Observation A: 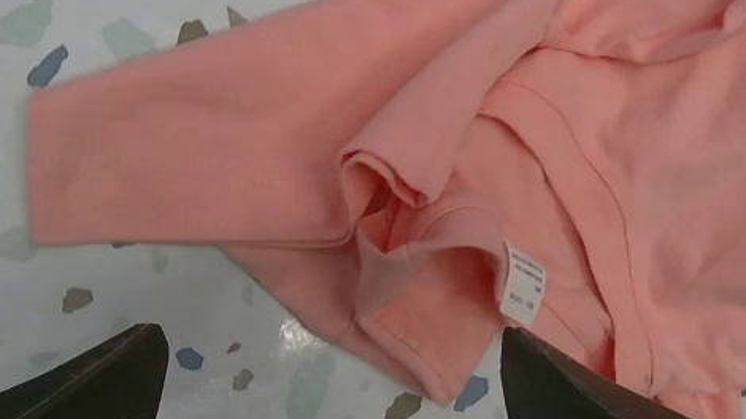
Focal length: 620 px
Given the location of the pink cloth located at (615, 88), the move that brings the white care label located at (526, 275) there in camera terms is 4.3cm to the right, 7.7cm up and 2.0cm forward.
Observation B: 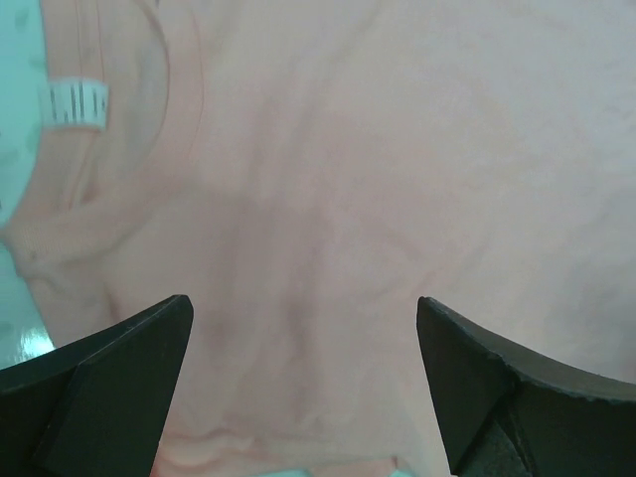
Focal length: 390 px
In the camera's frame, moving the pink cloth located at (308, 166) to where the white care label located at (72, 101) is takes 13.2cm to the left, 2.9cm up and 4.3cm back.
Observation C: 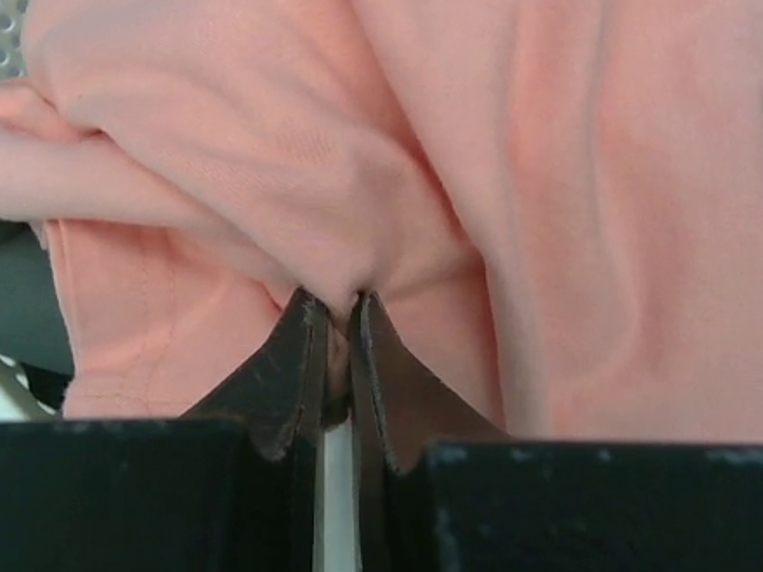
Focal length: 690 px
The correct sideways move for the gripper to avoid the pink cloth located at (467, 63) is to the left.
